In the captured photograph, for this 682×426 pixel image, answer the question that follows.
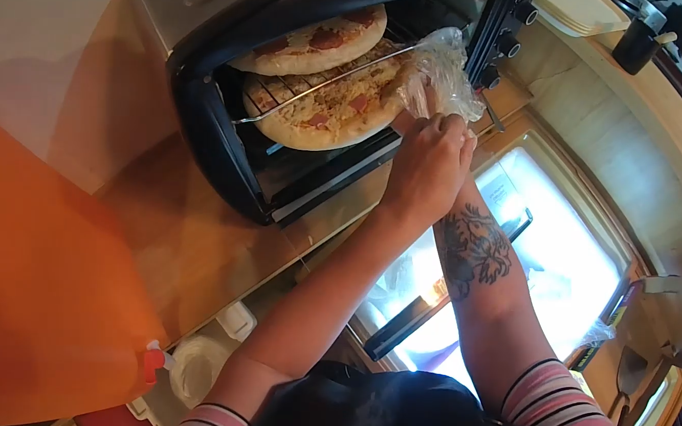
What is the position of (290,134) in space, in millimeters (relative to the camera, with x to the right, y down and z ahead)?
(-58, -89, 351)

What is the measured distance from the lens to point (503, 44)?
37.5cm

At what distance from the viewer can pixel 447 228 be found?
30.7cm

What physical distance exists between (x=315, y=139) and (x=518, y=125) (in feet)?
1.761

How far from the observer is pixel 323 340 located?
0.933 feet

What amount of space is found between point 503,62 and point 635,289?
1.968 ft

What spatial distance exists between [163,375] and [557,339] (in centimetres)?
101.2

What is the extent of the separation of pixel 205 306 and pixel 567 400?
460 mm

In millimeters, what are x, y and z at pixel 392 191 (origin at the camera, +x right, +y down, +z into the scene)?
(46, -19, 279)

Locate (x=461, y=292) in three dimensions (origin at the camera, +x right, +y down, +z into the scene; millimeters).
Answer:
(120, 79, 292)

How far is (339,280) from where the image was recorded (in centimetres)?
27.3

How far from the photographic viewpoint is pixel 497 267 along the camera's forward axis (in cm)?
27.5

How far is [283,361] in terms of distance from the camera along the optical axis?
0.900 ft

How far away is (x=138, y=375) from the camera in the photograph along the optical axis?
307 mm

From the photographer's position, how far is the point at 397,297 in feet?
1.934

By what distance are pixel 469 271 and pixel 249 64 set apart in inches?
12.64

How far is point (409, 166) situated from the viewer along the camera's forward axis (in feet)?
0.890
